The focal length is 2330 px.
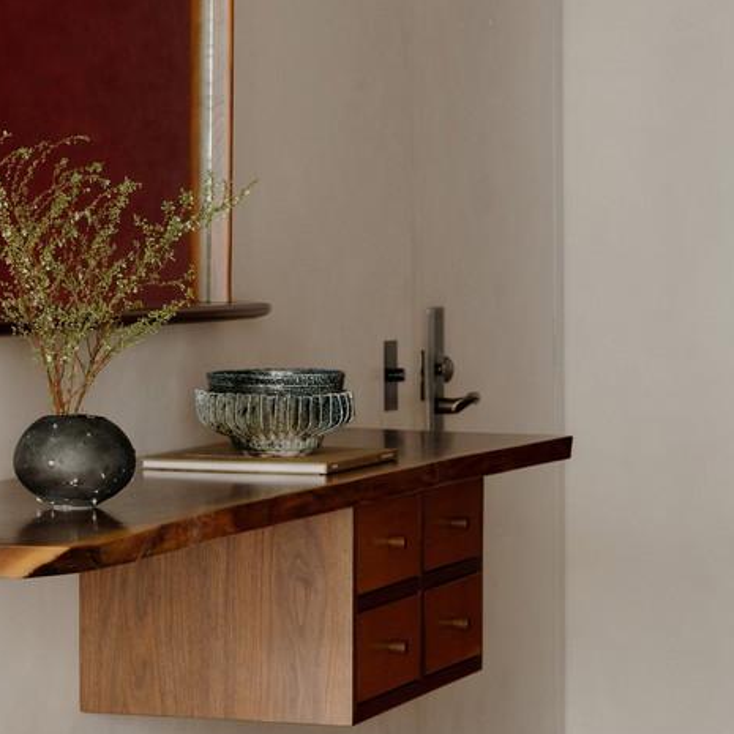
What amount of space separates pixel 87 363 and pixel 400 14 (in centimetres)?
134

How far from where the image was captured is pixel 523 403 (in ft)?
15.1

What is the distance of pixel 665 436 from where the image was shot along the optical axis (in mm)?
4773

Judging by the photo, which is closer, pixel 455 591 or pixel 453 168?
pixel 455 591

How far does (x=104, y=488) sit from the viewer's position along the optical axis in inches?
96.4

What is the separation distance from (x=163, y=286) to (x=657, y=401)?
6.10 feet

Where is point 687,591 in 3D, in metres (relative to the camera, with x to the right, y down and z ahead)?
(0.65, 0.46, 4.79)

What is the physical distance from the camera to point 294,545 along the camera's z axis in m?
2.89

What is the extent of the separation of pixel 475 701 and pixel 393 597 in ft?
4.54

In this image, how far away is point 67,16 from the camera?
9.46 ft

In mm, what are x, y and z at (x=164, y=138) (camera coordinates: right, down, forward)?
(-274, -310, 3151)

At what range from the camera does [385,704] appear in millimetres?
2985

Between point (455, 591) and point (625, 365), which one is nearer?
point (455, 591)

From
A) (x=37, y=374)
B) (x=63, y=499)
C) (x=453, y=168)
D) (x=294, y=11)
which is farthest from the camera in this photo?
(x=453, y=168)

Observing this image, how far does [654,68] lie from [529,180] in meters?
0.38

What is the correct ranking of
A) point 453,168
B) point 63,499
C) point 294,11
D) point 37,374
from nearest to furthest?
point 63,499 < point 37,374 < point 294,11 < point 453,168

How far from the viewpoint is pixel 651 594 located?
4.80m

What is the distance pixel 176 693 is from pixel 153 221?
633 millimetres

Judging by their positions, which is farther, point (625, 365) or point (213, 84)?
point (625, 365)

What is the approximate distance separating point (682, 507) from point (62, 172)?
7.39 ft

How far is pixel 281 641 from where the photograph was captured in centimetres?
291

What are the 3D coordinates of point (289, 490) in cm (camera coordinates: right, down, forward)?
(-9, 14, 267)

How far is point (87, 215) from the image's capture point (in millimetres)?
2781
